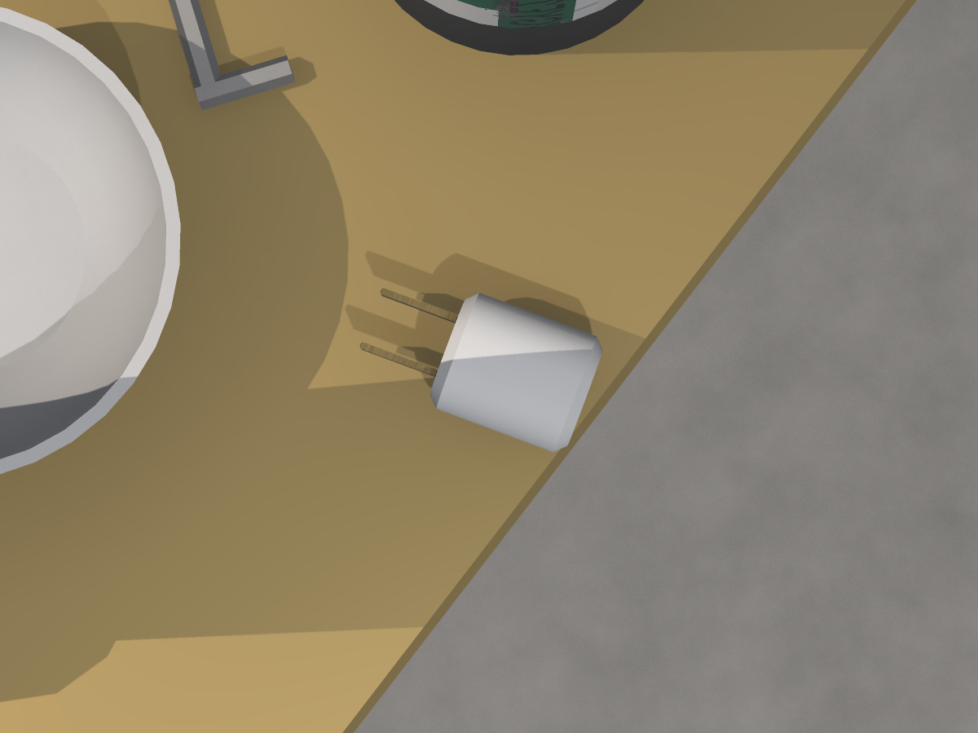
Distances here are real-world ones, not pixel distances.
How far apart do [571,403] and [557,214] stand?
1.89 inches

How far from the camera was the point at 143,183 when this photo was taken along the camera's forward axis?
640 mm

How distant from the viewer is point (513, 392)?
0.639 meters

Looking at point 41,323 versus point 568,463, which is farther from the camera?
point 568,463

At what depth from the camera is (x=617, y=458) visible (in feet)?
4.741

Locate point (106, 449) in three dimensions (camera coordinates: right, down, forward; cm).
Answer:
(-8.5, 1.8, 66.0)

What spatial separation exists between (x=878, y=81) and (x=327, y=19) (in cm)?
82.4

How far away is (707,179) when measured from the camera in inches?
26.08

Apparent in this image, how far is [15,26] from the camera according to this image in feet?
2.060

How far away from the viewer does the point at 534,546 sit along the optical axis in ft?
4.735

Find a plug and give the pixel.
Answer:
(508,370)

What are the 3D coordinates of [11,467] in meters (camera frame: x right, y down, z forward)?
(-0.101, 0.021, 0.624)

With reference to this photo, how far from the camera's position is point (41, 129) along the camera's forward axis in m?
0.655

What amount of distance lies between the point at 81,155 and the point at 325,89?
5.7cm

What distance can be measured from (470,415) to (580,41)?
88 millimetres

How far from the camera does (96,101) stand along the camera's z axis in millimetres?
640

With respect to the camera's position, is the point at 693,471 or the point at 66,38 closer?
the point at 66,38
